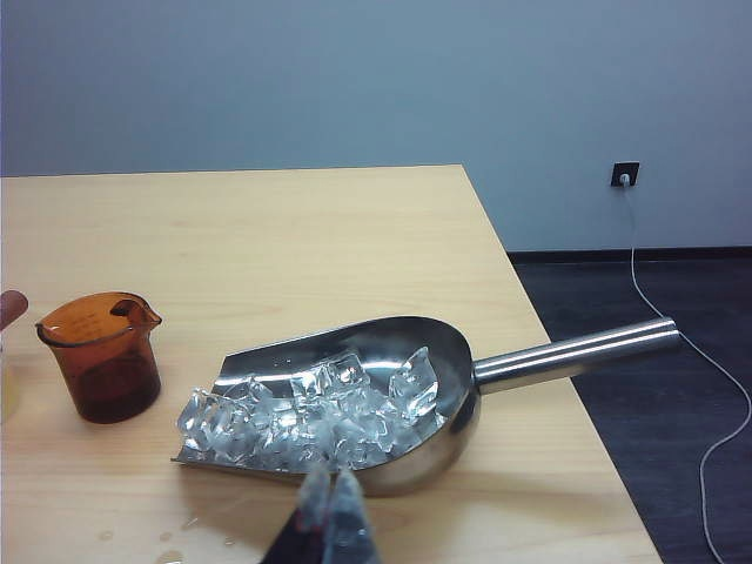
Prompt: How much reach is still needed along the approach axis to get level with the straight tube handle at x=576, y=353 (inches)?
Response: about 6.0 inches

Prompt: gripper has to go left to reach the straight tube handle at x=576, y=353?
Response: no

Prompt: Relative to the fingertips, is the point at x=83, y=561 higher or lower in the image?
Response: lower

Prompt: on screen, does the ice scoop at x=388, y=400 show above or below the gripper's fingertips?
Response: above

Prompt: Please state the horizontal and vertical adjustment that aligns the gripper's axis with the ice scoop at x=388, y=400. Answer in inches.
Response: right 0.3 inches, then down 5.3 inches

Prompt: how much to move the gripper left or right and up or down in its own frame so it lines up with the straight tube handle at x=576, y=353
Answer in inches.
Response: right 4.1 inches, then down 3.6 inches

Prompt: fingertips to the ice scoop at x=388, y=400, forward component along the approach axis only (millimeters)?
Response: about 160 millimeters

